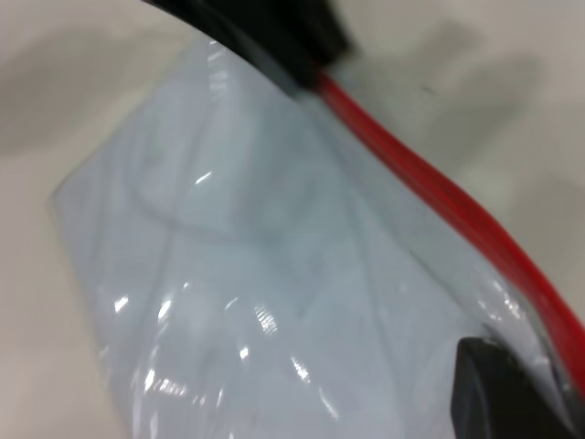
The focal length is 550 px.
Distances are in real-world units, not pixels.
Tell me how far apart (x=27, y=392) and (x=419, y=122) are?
257 mm

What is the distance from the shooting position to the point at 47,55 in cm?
44.0

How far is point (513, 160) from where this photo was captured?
0.236 meters

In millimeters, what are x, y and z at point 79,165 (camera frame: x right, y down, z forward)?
(-138, -39, 373)

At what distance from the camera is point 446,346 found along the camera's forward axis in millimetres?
194

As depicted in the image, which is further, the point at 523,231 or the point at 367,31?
the point at 367,31

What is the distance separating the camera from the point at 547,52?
0.248 meters

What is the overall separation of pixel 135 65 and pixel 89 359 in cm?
20.0

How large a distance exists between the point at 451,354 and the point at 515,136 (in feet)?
0.340

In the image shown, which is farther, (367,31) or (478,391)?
(367,31)

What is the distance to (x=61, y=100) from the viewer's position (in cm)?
40.9

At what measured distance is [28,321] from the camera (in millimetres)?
338

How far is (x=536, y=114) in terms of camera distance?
0.239 meters

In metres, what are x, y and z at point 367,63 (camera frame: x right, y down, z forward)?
(0.042, -0.085, 0.295)

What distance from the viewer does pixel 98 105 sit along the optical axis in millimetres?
388

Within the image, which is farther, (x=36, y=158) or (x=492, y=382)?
(x=36, y=158)

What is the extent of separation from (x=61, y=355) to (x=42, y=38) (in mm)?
273

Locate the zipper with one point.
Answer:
[439, 183]
